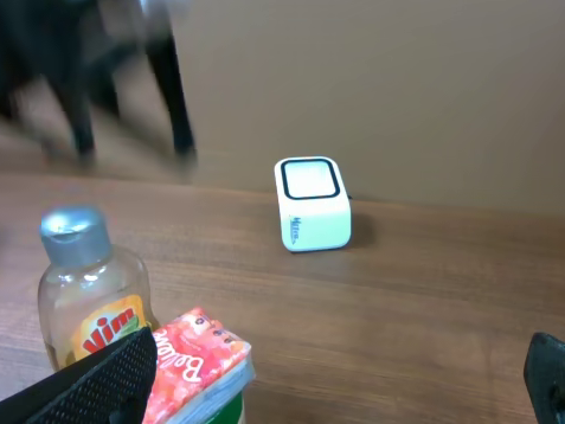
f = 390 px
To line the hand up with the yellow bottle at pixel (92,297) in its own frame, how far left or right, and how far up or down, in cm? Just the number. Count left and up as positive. (+14.2, -6.5)
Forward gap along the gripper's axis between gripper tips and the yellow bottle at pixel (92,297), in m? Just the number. 0.104
